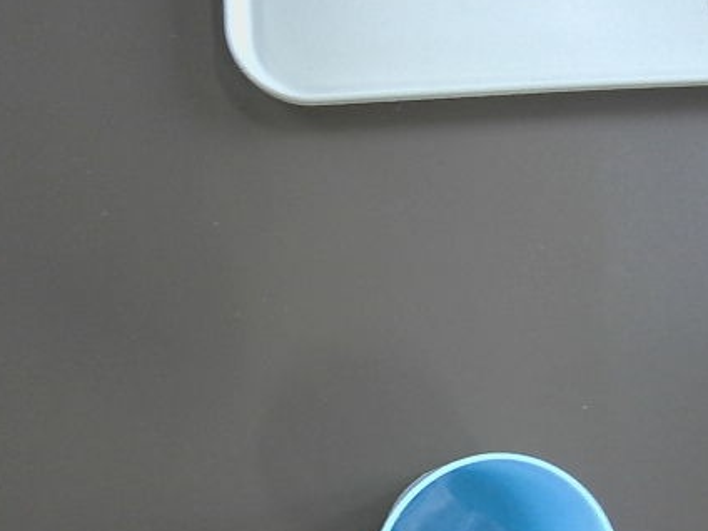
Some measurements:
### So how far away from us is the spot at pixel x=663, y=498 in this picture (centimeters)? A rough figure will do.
Roughly 26 cm from the viewpoint.

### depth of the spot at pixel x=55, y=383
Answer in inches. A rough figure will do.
The depth is 11 in.

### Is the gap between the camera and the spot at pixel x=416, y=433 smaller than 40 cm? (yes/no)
yes

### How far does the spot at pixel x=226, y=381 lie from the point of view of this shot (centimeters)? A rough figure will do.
It's roughly 27 cm from the lens.

